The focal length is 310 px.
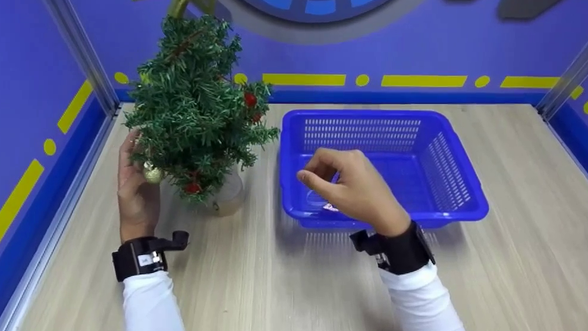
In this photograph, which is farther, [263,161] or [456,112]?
[456,112]

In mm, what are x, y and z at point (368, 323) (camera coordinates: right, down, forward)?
(122, 259, 513)

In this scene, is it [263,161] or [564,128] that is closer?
[263,161]

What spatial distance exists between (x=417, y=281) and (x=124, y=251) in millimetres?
422

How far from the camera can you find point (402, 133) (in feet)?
2.340

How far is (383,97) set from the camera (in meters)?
0.878

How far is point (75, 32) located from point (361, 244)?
0.763 meters

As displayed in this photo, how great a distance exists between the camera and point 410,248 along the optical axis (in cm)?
38.9

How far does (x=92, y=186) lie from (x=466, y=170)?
756 mm

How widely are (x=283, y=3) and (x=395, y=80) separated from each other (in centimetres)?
35.4

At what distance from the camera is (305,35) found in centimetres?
76.5

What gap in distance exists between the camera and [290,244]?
0.595 metres

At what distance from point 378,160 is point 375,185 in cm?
35.1

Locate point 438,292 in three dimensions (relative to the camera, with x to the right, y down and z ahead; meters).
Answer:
(0.182, 0.161, 0.401)

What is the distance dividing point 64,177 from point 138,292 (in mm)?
427

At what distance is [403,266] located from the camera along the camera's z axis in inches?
15.61

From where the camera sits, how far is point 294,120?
0.653 metres

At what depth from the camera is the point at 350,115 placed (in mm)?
678

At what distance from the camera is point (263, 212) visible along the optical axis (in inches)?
25.11

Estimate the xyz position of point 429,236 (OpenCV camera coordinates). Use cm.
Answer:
(26.5, 13.8, 62.2)
